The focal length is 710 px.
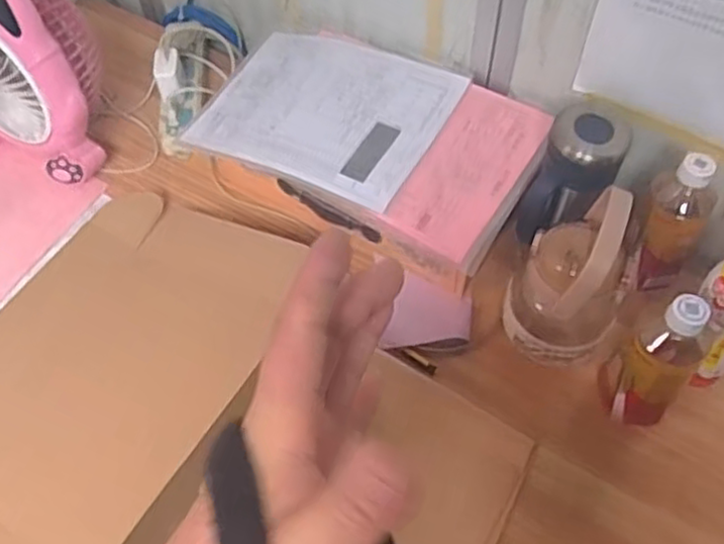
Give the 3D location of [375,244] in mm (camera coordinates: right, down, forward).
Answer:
(15, -33, 836)

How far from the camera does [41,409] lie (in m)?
0.855

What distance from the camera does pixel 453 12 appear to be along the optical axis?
79.3 centimetres

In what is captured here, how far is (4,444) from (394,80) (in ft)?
2.071

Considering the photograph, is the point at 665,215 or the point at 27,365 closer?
the point at 665,215

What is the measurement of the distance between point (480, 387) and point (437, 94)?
0.340m

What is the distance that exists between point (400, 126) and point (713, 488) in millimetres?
495

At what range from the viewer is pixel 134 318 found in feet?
2.927

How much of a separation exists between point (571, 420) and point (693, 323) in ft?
0.797

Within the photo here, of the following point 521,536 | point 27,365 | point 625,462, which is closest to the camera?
point 521,536

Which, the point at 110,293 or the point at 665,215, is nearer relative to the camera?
the point at 665,215

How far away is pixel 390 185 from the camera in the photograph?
2.550 feet

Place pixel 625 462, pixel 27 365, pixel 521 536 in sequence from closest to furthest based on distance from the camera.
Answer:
pixel 521 536, pixel 625 462, pixel 27 365

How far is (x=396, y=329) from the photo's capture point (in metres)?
0.780

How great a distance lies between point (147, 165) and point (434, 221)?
1.391ft

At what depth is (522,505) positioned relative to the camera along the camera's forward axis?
69.5 centimetres

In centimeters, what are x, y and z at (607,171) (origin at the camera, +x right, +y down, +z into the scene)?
(25.2, -10.3, 74.0)

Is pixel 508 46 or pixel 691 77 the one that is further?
pixel 508 46

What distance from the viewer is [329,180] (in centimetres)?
77.7

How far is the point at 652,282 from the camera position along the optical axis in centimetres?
80.0

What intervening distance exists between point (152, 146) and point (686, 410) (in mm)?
734

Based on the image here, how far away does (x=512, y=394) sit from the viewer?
81.1 centimetres

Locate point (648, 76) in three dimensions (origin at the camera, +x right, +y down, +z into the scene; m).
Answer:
(0.283, -0.193, 0.713)
